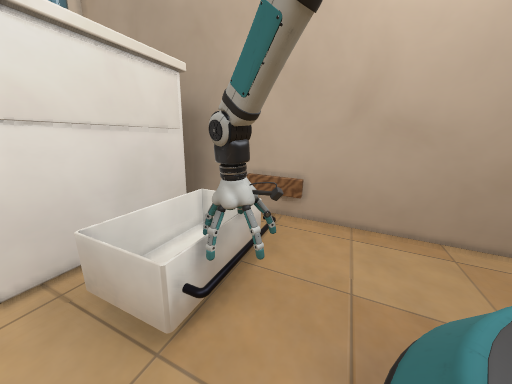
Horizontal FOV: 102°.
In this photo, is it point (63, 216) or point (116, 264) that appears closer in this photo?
point (116, 264)

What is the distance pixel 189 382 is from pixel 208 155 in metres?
1.10

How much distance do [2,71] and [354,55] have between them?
3.643ft

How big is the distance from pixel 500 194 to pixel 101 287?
1.34 m

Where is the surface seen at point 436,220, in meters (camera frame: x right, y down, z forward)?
(0.776, 0.122, 0.885)

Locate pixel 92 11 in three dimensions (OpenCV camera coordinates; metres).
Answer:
(-1.116, -1.233, 1.406)

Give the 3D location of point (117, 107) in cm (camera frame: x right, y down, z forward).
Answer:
(-47.2, -28.8, 70.2)

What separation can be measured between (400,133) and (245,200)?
81.0 centimetres

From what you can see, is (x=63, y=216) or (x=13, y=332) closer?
(x=13, y=332)

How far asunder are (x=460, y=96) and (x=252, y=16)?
950 mm

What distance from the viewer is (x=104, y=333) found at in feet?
1.50

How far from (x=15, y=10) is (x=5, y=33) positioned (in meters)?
0.07

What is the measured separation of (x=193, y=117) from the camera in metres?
1.27

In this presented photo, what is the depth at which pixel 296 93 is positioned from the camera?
1.00 meters

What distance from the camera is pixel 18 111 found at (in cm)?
49.7

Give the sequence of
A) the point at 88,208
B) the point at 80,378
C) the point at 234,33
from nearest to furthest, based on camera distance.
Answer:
the point at 80,378 < the point at 88,208 < the point at 234,33

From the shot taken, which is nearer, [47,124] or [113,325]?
[113,325]

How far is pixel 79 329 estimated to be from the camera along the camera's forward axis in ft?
1.52

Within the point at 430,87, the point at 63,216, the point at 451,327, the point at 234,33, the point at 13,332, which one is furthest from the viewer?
the point at 234,33

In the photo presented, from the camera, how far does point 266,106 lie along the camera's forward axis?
107.0cm

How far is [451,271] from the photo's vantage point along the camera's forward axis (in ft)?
2.35

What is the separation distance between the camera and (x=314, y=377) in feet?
1.27

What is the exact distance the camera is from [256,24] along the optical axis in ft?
0.94
